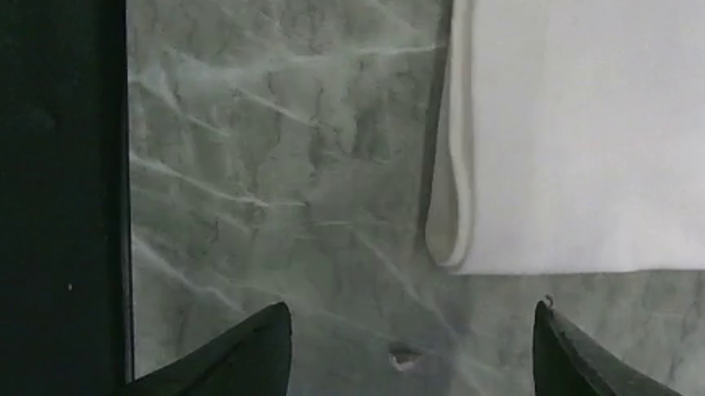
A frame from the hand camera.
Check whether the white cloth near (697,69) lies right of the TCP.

Yes

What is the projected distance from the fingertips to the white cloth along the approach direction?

Roughly 6.2 cm

